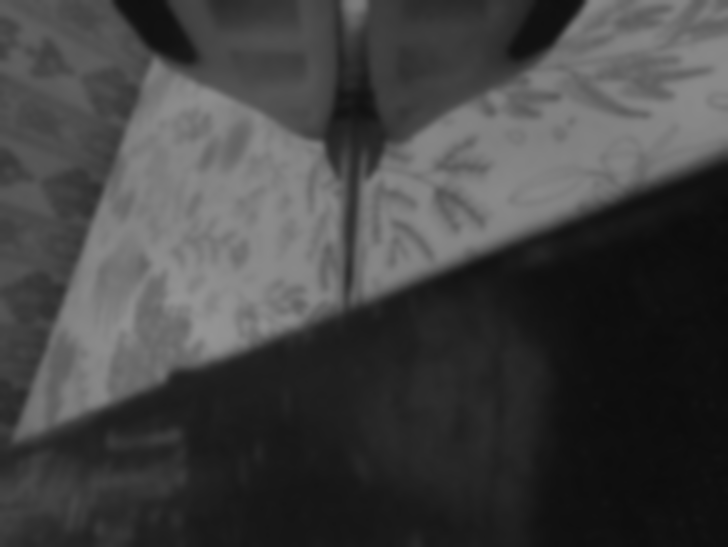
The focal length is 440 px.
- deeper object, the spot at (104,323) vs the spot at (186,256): The spot at (104,323)
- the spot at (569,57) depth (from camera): 12.5 centimeters
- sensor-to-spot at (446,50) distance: 6.6 centimeters
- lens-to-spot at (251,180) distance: 25.0 centimeters
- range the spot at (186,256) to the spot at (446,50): 25.5 centimeters
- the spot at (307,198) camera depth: 20.3 centimeters
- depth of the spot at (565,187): 11.5 centimeters
